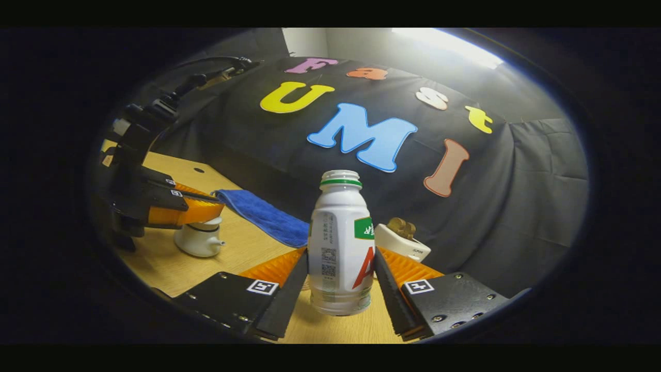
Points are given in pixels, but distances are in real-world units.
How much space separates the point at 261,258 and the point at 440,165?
0.67 metres

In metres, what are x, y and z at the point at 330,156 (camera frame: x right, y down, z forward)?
(0.015, -0.201, 0.632)

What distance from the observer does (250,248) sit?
289mm

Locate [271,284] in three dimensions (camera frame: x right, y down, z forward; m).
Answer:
(-0.030, 0.051, 0.078)

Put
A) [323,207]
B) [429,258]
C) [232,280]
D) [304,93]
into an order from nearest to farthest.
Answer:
[232,280] < [323,207] < [429,258] < [304,93]

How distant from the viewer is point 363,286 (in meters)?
0.12

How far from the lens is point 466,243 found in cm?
50.3

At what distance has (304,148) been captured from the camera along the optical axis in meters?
0.66

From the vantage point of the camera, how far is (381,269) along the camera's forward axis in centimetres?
11.4

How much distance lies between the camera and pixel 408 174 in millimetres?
564

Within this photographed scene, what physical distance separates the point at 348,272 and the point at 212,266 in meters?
0.19

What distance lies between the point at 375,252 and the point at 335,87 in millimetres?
853

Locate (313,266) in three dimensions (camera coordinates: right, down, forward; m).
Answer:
(-0.011, 0.060, 0.130)

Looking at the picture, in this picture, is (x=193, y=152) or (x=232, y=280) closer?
(x=232, y=280)

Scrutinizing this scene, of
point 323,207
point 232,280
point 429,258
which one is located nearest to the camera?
point 232,280

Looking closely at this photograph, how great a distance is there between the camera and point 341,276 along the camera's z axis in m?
0.12

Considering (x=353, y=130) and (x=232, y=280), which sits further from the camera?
(x=353, y=130)

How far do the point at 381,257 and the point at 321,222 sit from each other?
58 millimetres

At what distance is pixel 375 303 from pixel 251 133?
92.4 centimetres

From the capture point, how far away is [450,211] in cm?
52.9

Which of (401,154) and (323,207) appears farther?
(401,154)

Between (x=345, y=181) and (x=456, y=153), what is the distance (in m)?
0.67

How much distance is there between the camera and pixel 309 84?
28.86 inches
